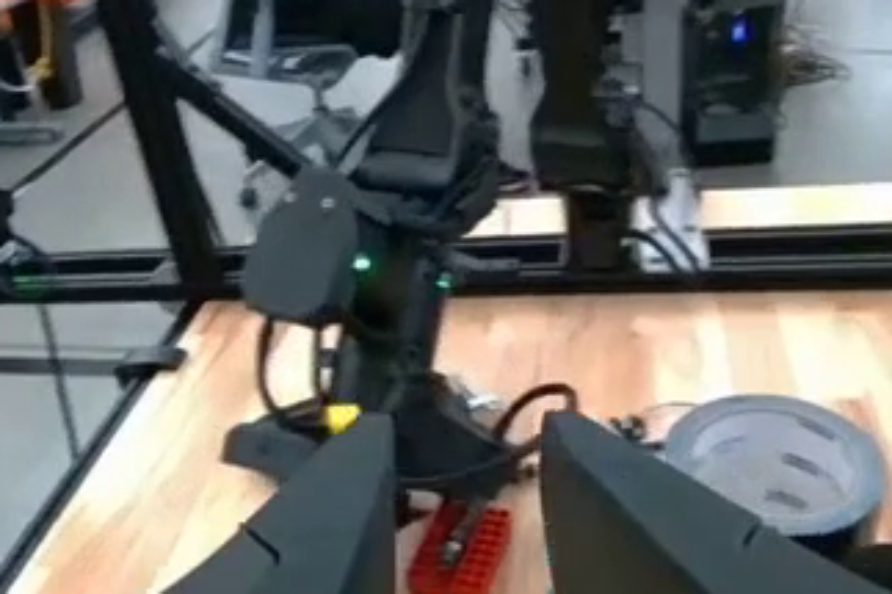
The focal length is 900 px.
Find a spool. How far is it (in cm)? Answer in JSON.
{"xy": [780, 454], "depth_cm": 49.4}
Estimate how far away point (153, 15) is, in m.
0.709
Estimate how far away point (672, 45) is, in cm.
225.0
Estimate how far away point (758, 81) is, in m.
2.583
